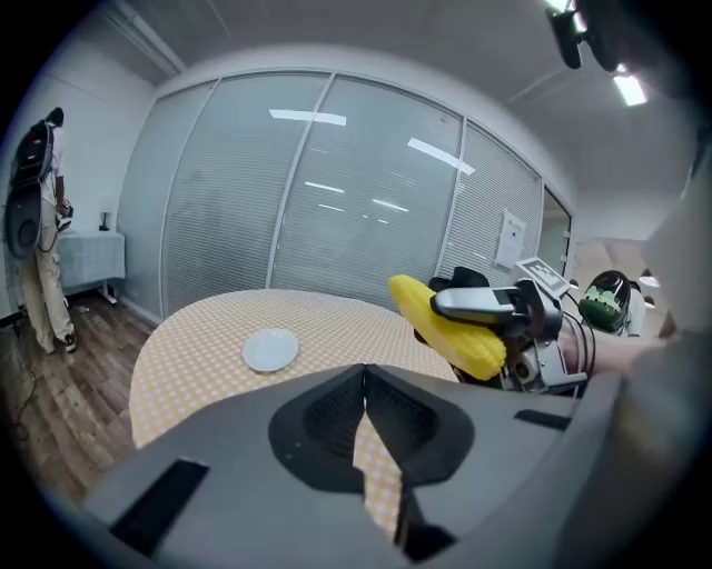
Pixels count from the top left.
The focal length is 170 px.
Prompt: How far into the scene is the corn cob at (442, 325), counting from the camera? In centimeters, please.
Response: 15.2 centimeters

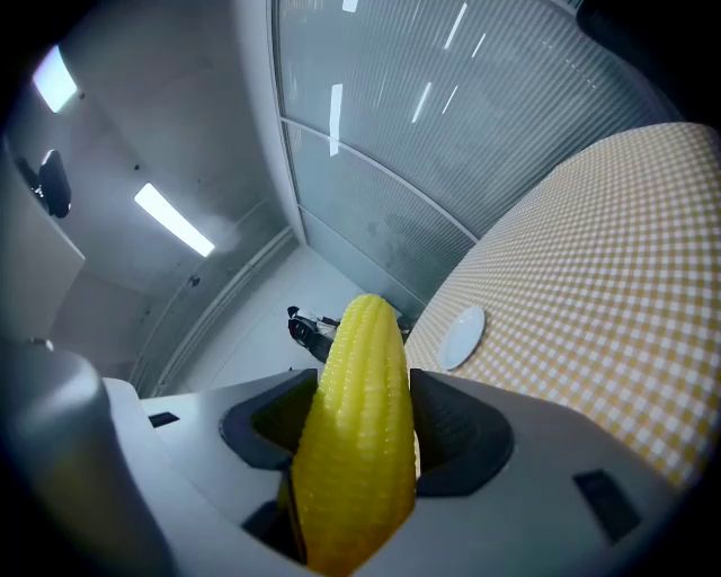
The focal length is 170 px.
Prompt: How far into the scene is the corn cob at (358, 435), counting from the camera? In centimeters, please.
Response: 6.1 centimeters

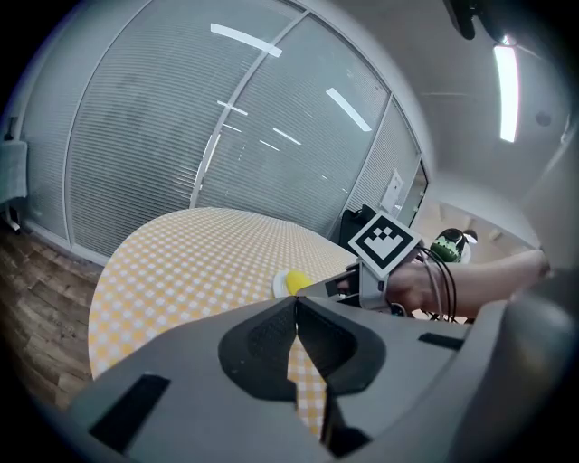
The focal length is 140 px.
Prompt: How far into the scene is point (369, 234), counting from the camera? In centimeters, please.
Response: 16.1 centimeters

